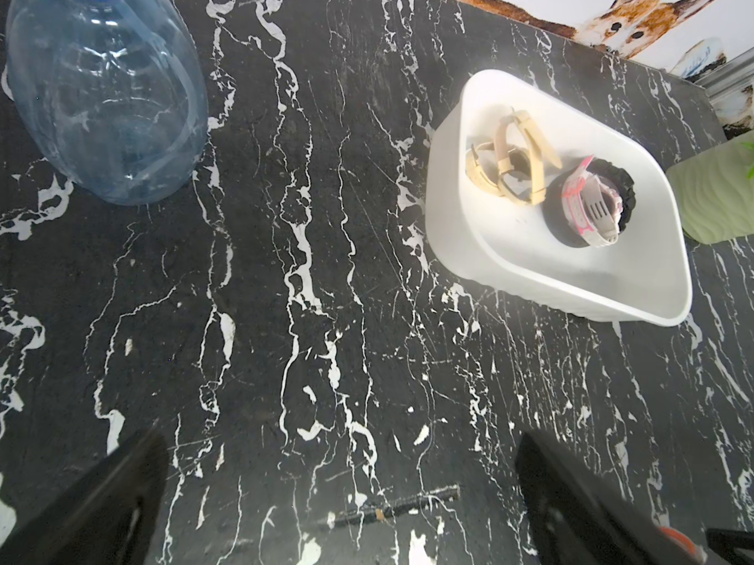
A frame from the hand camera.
* **measured depth of the white storage box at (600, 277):** 0.365 m
* **the white storage box lateral displacement relative to the gripper:** right: 0.253 m
